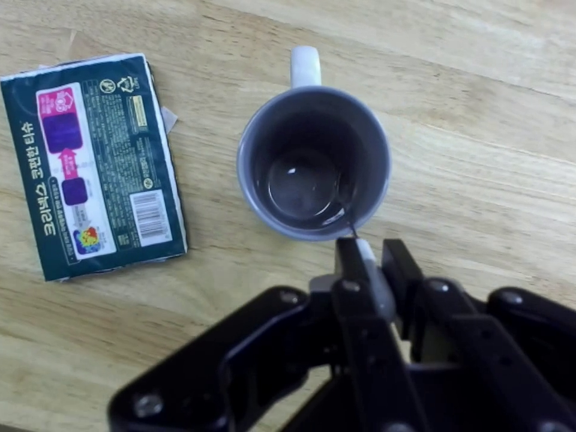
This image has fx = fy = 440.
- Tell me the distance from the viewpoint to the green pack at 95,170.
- 332 millimeters
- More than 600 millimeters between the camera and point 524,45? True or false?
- False
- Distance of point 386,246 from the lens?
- 163 millimeters
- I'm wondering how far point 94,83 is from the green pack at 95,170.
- 66 millimeters
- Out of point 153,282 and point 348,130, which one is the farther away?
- Point 153,282
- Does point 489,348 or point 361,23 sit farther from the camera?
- Point 361,23
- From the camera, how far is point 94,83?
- 334 millimeters
